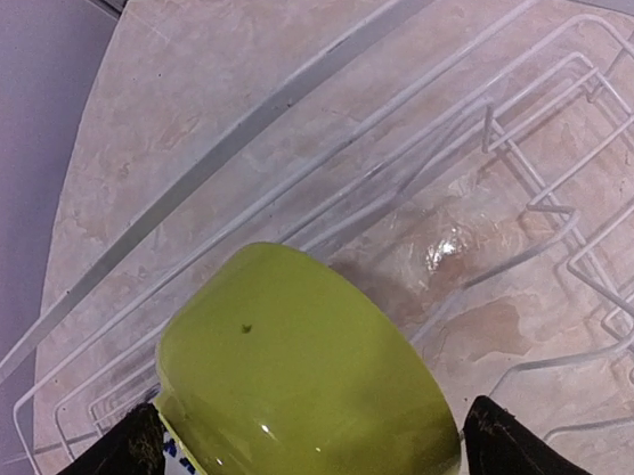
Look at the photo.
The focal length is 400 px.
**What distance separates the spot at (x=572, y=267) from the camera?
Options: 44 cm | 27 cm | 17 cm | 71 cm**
17 cm

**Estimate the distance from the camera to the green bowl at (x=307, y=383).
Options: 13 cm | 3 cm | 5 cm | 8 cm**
8 cm

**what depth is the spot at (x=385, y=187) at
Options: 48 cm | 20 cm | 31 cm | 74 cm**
20 cm

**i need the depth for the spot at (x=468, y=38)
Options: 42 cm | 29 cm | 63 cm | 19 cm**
19 cm

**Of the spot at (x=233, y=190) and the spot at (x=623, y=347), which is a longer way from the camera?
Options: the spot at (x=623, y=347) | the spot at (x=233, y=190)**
the spot at (x=233, y=190)

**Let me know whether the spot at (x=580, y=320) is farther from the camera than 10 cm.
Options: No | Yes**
Yes

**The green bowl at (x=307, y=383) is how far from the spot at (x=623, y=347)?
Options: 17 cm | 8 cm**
17 cm

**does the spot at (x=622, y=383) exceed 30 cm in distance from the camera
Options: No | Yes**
No

